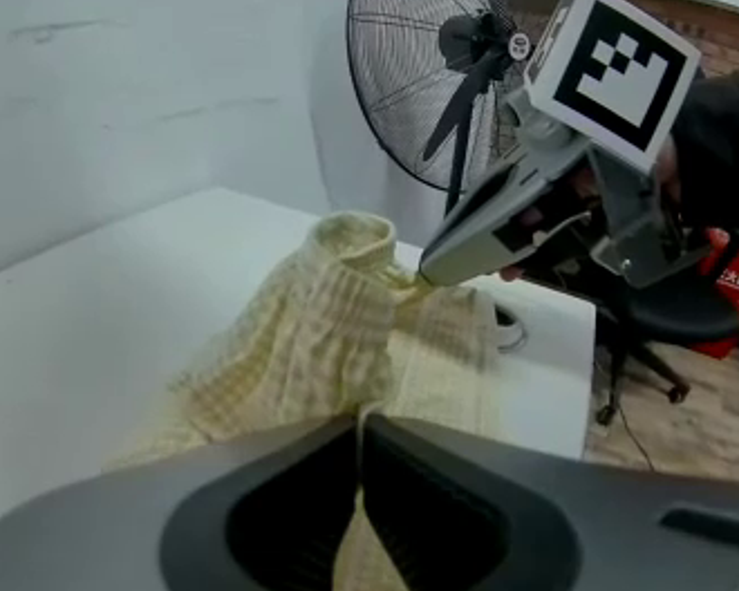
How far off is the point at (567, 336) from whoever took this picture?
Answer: About 274 mm.
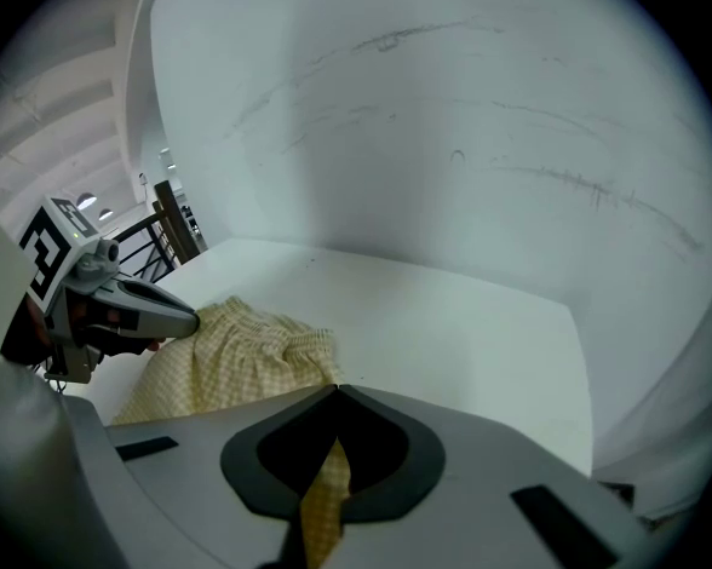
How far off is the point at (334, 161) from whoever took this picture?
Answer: About 239 mm.
